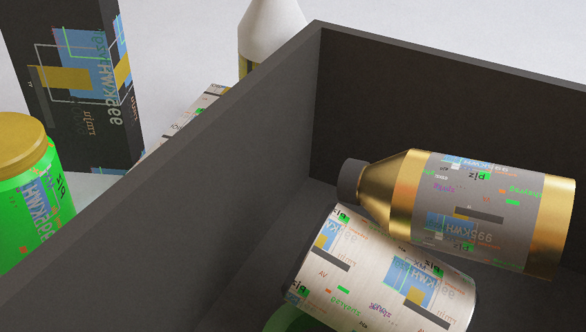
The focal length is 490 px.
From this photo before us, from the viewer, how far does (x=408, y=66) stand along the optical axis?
1.317ft

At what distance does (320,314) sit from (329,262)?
0.121 feet

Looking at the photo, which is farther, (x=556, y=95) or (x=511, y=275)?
(x=511, y=275)

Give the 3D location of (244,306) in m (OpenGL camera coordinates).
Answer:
(-0.039, -0.112, -0.396)

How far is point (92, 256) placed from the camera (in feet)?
0.782

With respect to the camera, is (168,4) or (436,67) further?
(168,4)

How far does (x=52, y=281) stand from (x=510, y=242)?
0.228 metres

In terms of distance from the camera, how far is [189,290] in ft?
1.142

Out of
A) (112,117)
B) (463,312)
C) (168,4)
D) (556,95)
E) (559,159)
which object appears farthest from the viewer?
(168,4)

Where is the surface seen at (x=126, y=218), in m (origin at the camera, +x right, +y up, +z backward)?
(-0.085, -0.027, -0.253)

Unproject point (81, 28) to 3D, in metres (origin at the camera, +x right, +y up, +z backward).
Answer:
(-0.177, 0.115, -0.412)

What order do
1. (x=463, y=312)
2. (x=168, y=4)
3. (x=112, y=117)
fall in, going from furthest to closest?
(x=168, y=4) → (x=112, y=117) → (x=463, y=312)

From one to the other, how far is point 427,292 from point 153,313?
170 millimetres

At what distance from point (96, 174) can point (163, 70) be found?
228 millimetres

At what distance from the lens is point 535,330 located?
1.281 feet

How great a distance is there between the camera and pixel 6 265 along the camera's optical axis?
0.397 metres

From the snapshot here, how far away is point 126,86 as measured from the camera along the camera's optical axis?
0.471 m

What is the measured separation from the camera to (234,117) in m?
0.326

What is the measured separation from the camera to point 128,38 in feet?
2.504

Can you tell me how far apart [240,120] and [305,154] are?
16.0 centimetres

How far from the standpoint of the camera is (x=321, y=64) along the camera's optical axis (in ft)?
1.437

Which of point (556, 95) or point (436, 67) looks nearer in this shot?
point (556, 95)

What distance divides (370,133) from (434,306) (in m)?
0.200
